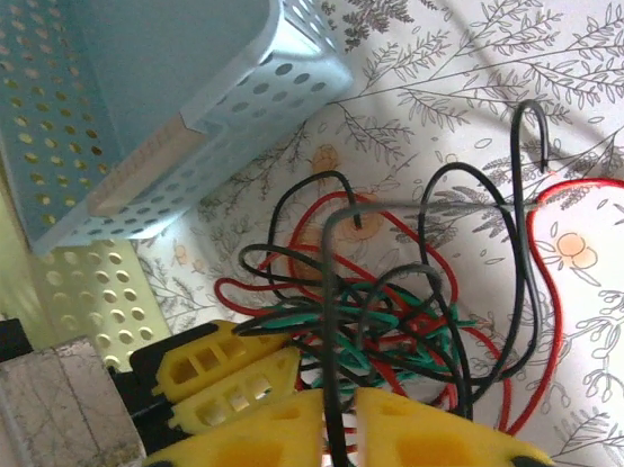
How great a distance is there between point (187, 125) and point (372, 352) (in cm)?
13.2

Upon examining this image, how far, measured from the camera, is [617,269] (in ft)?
0.58

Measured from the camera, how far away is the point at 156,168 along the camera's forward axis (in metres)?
0.21

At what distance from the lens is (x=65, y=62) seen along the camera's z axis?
0.35m

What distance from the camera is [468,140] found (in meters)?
0.21

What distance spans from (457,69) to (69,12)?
1.095 ft

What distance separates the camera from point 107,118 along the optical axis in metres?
0.35

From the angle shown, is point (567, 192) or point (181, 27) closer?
point (567, 192)

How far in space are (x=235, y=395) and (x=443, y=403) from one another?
0.341 ft

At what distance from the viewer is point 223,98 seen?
0.19 meters

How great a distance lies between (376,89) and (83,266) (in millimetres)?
213

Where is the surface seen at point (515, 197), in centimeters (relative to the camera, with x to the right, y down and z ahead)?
(9.3, -1.7, 19.6)

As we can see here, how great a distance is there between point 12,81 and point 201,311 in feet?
0.66

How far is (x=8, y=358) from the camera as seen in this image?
0.12 m

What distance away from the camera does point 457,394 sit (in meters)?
0.20

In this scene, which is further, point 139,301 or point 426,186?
point 139,301

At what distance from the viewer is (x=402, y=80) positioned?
23.0 cm

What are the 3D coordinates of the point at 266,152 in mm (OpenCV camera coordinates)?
(-28, -50, 277)

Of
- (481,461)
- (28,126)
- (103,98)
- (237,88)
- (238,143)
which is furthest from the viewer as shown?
(103,98)

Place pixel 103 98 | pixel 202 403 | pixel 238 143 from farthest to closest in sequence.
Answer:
pixel 103 98
pixel 238 143
pixel 202 403

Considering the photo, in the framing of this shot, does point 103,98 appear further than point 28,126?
Yes

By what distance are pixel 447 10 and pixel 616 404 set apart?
0.650 ft

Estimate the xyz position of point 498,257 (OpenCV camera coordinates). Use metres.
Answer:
(0.088, 0.011, 0.202)
